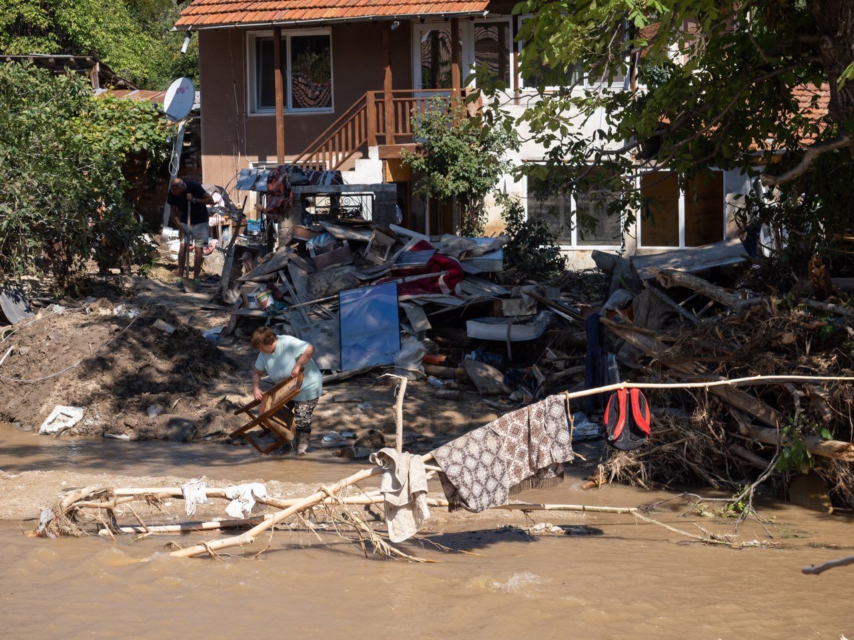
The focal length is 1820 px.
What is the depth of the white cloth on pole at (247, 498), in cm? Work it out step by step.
Edge pixels: (222, 491), (267, 491)
Actual size ~ 29.6 cm
Size in the image = 267 - 222 = 45 px
Depth = focal length * actual size / size in the image = 1820 * 29.6 / 45 = 1197.2 cm
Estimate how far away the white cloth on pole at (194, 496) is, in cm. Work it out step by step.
Edge pixels: (194, 478), (193, 514)
Actual size ~ 24.0 cm
Size in the image = sqrt((194 - 193)**2 + (514 - 478)**2) = 36 px
Depth = focal length * actual size / size in the image = 1820 * 24.0 / 36 = 1213.3 cm
